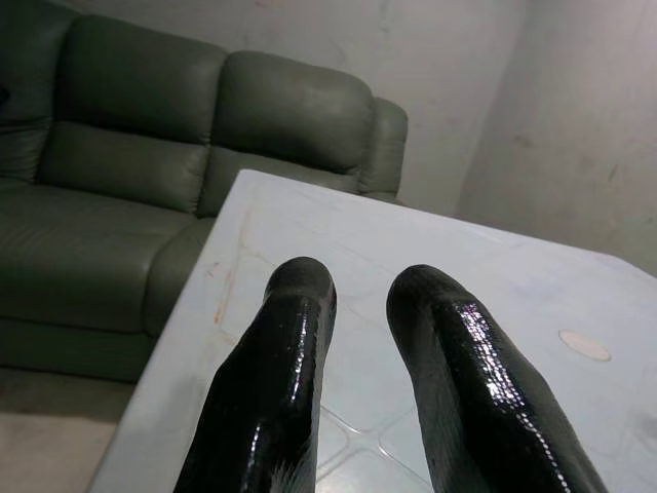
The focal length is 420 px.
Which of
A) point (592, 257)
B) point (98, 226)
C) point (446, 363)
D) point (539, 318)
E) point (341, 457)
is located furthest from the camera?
point (98, 226)

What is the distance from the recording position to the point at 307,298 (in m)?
0.08

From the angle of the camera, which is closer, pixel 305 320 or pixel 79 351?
pixel 305 320

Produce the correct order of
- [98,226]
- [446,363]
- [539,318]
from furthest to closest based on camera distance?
[98,226] → [539,318] → [446,363]

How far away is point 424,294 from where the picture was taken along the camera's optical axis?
8.5 centimetres

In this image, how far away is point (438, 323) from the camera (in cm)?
7.4

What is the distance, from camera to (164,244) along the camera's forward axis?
95.8cm

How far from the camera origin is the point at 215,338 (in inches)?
11.03

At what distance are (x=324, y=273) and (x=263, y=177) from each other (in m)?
0.61

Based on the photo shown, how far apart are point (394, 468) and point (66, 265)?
2.760 ft

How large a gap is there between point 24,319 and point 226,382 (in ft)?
3.39

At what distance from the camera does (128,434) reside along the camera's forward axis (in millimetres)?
198

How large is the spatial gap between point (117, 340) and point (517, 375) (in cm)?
100.5

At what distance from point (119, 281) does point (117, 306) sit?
53 millimetres

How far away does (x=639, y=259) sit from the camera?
914 mm

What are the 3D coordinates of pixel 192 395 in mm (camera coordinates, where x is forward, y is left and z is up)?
(230, 79, -84)

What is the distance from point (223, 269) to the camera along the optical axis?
37.1cm

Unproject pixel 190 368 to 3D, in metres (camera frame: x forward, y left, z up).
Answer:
(0.250, 0.087, -0.074)

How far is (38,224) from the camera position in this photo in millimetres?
901

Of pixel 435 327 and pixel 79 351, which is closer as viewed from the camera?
pixel 435 327

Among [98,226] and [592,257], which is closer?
[592,257]

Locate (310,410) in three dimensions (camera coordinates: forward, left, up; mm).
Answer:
(60, 3, -24)

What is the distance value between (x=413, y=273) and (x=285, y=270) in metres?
0.03
